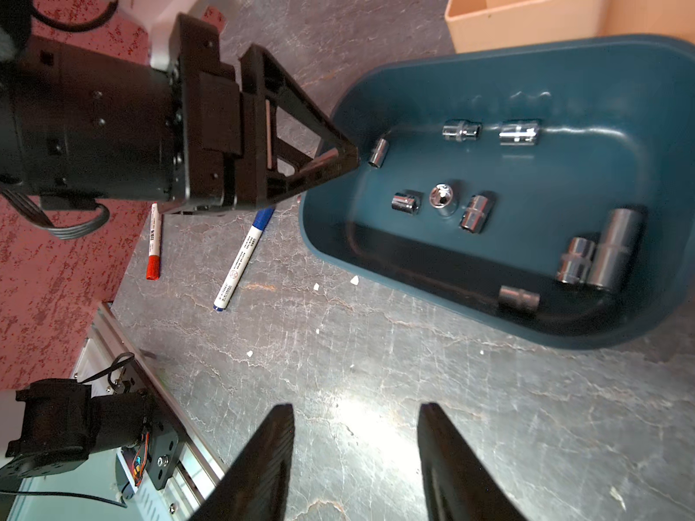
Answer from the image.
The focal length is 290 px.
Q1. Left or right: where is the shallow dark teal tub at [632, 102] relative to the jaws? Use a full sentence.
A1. The lateral correction needed for the shallow dark teal tub at [632, 102] is to the right.

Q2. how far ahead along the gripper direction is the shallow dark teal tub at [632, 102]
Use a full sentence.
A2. Along the gripper's pointing direction, the shallow dark teal tub at [632, 102] lies ahead of the fingertips by 13.9 cm.

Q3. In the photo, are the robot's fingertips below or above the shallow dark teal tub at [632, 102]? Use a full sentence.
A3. The robot's fingertips appear below the shallow dark teal tub at [632, 102] in the photo.

